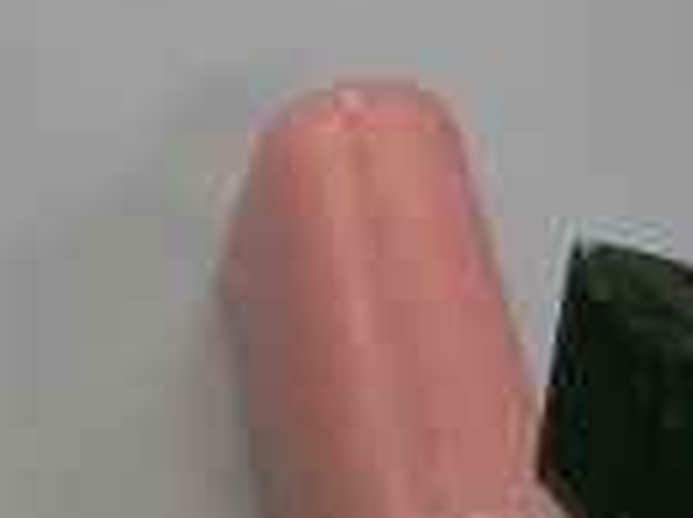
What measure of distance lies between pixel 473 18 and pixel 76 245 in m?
0.10

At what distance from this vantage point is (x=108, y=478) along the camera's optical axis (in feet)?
0.63

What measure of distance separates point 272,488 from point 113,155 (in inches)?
2.85

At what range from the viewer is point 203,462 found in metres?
0.20

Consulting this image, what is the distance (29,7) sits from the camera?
227mm

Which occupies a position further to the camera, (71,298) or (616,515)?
(71,298)

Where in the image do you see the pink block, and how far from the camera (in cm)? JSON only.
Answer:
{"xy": [388, 383], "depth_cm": 15.3}

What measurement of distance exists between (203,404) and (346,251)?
5.5 cm

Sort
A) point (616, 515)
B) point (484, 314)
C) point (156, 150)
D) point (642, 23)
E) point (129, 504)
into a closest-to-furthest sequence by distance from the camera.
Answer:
point (616, 515) < point (484, 314) < point (129, 504) < point (156, 150) < point (642, 23)

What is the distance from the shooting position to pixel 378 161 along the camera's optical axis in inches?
6.53

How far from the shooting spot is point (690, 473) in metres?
0.09

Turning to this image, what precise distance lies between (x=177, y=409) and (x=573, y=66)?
110mm

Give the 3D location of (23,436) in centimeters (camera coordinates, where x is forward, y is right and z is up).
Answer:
(19.1, -5.5, -3.0)

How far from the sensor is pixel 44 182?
0.21 meters

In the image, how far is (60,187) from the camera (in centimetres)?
21.2

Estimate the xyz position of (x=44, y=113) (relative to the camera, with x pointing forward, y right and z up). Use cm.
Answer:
(21.8, -5.8, 2.8)

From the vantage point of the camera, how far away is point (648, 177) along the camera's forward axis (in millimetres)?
243
